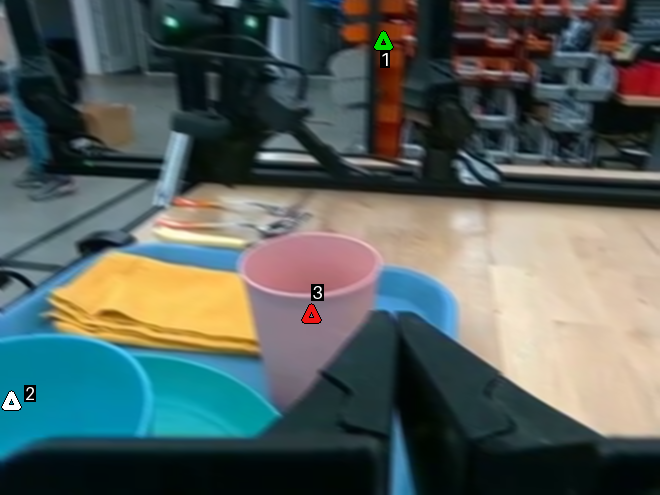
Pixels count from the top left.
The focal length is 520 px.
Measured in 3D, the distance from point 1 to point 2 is 2.721 meters.
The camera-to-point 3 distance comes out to 0.271 meters.
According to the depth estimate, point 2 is 0.271 meters from the camera.
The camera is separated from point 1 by 2.685 meters.
